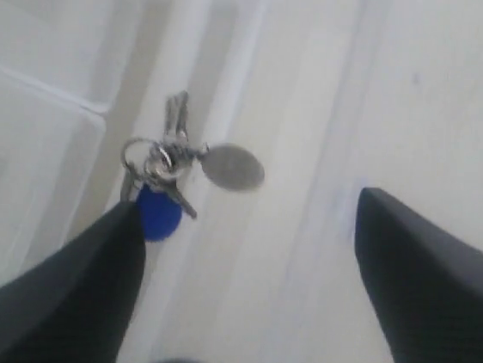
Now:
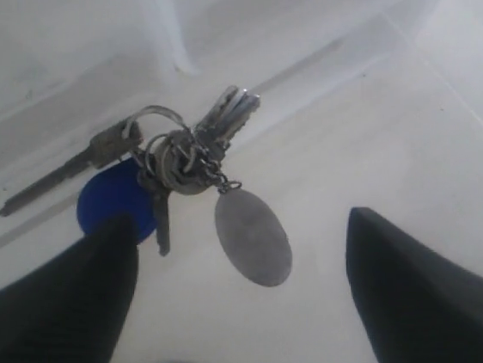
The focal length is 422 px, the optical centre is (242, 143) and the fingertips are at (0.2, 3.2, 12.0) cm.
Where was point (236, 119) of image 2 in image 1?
[182, 115]
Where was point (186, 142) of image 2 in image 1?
[160, 147]
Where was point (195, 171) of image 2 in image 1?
[177, 159]
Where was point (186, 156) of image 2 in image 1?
[166, 155]
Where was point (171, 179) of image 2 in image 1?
[167, 174]
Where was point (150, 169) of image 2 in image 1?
[154, 179]
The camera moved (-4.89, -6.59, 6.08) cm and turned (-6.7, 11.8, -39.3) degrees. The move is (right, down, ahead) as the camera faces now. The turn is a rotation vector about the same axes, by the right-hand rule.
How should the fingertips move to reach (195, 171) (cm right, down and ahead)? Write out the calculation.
Same point in image 1: (177, 159)
Lens distortion: small
With the camera's turn undone = (177, 159) rotated by (6.7, -11.8, 39.3) degrees = (112, 35)
Parallax in y = 35 - 171 = -136 px
Pixels from centre = 35 - 143 = -108 px
Depth = (focal length * move down - pixels from centre * move ahead) / parallax = (422 * (-6.59) - (-108) * 6.08) / (-136) = (-2780.98 - (-656.64)) / (-136) = -2124.34 / (-136) = 15.6 cm
Right of the camera = (x - centre x) * depth / focal length = (195 - 242) * 15.6 / 422 = -1.7 cm
Down from the camera = (y - centre y) * depth / focal length = (171 - 143) * 15.6 / 422 = 1.0 cm
Offset = (right, down, depth) - fingertips = (-1.7, 1.0, 15.6) - (0.2, 3.2, 12.0) = (-1.9, -2.2, 3.6) cm
Between the fingers? no
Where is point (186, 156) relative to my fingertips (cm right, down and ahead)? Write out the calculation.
Same point in image 1: (166, 155)
Lens distortion: small
With the camera's turn undone = (166, 155) rotated by (6.7, -11.8, 39.3) degrees = (105, 24)
Parallax in y = 24 - 156 = -132 px
Pixels from centre = 24 - 143 = -119 px
Depth = (focal length * move down - pixels from centre * move ahead) / parallax = (422 * (-6.59) - (-119) * 6.08) / (-132) = (-2780.98 - (-723.52)) / (-132) = -2057.46 / (-132) = 15.6 cm
Right of the camera = (x - centre x) * depth / focal length = (186 - 242) * 15.6 / 422 = -2.1 cm
Down from the camera = (y - centre y) * depth / focal length = (156 - 143) * 15.6 / 422 = 0.5 cm
Offset = (right, down, depth) - fingertips = (-2.1, 0.5, 15.6) - (0.2, 3.2, 12.0) = (-2.3, -2.7, 3.6) cm
Between the fingers? no
